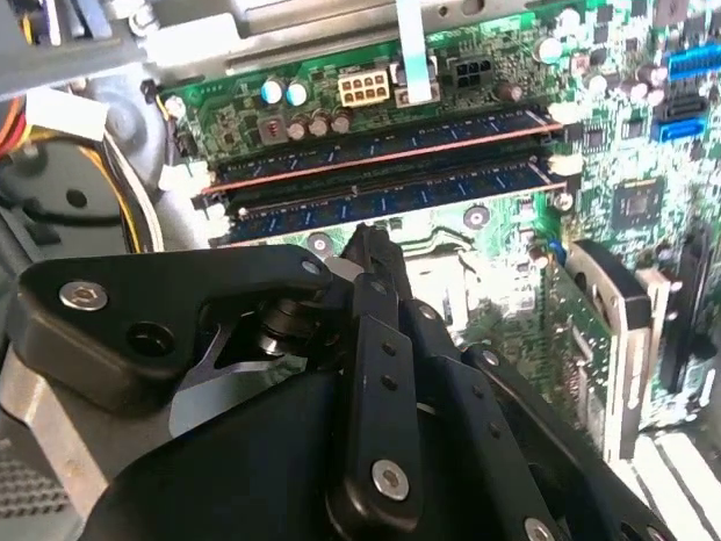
### Depth to point (346,463), please. In cm, please.
Roughly 6.2 cm from the viewpoint.

### How far away does point (323,372) sit from the point where this was shot (cm)?
About 8.7 cm from the camera.

### How far back from the lens is the green motherboard at (639,203) (cm)?
The green motherboard at (639,203) sits about 20.6 cm away.

### For this image, determine the depth of point (478,38). In cm, please.
I'd say 17.4 cm.

### Find the distance between point (471,341) and the camera. In cm, please.
24.9 cm or so.

### Estimate the distance between the camera and point (153,235). In cm, please.
Point (153,235) sits about 21.7 cm away.

